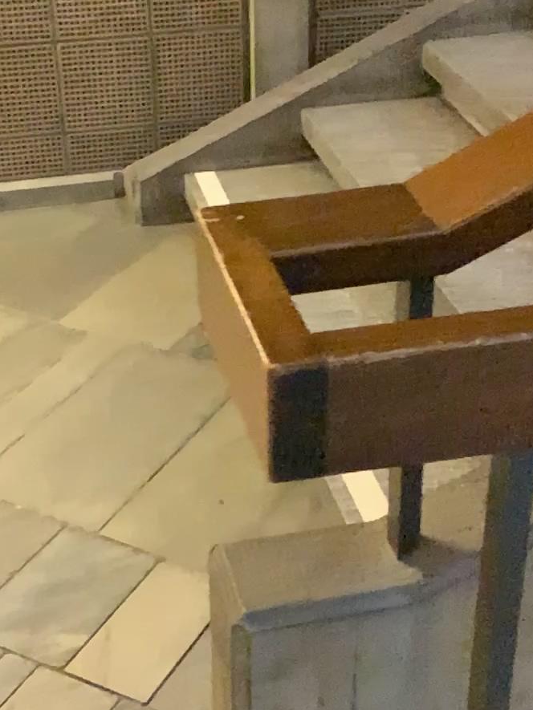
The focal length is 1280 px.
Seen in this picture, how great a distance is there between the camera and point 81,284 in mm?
3109

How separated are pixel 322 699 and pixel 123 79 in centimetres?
231

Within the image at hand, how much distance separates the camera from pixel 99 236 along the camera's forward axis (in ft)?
11.0

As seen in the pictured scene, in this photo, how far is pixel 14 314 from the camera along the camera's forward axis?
298 centimetres

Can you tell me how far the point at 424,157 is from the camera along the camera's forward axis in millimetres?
3032

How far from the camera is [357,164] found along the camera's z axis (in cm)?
310

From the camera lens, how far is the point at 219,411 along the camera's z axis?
257 centimetres

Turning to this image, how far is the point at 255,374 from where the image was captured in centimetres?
103

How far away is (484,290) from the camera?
239cm

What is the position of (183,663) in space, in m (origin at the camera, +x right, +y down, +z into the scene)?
(-0.13, 0.48, 2.01)

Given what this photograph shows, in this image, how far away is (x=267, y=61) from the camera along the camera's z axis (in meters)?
3.45

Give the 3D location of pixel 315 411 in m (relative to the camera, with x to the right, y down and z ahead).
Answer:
(0.04, 0.04, 1.01)

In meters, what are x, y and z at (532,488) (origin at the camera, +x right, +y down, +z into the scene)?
(0.28, 0.14, 1.38)
